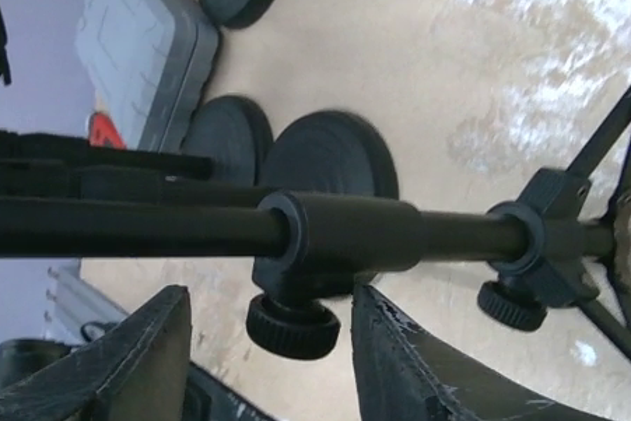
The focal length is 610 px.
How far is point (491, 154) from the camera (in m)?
0.27
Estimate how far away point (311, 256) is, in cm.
13.8
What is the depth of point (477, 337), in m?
0.27
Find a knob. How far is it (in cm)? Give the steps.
Position in the image: (293, 332)
Opposite edges: (247, 322), (337, 334)
Apparent span = sqrt((337 - 247)^2 + (334 - 322)^2) = 91 px
True span ≈ 2.3 cm
Distance = focal length * true span / apparent span = 610 * 2.3 / 91 = 15.4 cm
